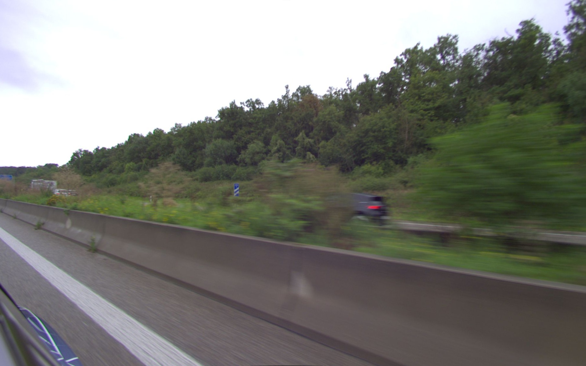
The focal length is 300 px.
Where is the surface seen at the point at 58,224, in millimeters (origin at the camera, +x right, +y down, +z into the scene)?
(-7471, 1328, 9882)

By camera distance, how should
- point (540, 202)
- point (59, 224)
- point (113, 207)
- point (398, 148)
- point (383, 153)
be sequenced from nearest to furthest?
point (540, 202)
point (113, 207)
point (59, 224)
point (383, 153)
point (398, 148)

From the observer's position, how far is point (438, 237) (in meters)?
4.20

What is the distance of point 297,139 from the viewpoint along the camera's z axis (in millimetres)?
48024

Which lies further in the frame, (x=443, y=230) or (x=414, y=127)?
(x=414, y=127)

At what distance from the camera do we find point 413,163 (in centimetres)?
3215

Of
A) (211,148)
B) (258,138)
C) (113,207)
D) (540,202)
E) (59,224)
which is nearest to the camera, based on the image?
(540,202)

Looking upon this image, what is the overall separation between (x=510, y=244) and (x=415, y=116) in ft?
126

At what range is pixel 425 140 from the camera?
3565cm

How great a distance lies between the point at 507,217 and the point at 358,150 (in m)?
39.1

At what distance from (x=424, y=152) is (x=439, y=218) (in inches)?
1434

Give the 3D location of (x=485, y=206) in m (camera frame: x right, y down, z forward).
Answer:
(2.23, 0.27, 3.45)

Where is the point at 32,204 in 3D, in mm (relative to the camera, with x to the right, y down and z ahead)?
(-11612, 1009, 13819)

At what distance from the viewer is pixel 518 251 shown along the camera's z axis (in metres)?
3.12

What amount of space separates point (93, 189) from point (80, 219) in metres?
2.91

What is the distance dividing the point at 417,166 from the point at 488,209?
30172 mm

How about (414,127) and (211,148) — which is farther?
(211,148)

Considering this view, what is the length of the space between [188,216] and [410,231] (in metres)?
5.05

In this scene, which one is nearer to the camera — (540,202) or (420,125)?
(540,202)

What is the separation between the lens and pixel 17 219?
14387 millimetres

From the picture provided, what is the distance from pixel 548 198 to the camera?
311 cm

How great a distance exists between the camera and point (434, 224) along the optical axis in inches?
168

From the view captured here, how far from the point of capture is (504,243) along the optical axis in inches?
131
